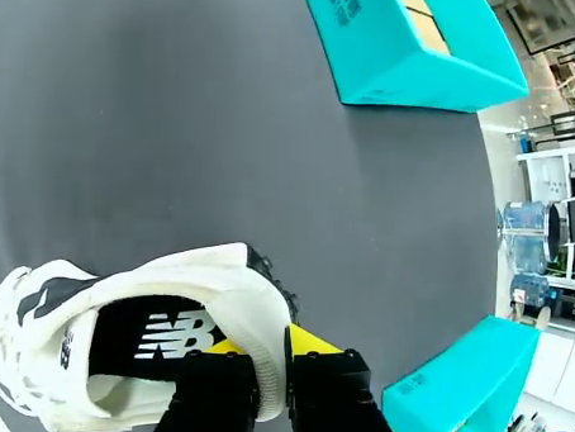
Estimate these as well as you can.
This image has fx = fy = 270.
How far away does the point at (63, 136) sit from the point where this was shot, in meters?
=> About 0.201 m
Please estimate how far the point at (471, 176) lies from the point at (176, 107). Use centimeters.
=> About 45.5 cm
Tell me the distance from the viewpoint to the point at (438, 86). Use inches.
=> About 9.9 in
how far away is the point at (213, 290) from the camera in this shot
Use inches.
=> About 4.0 in
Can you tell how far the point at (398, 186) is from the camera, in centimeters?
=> About 32.2 cm
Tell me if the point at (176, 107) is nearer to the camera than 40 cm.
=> Yes
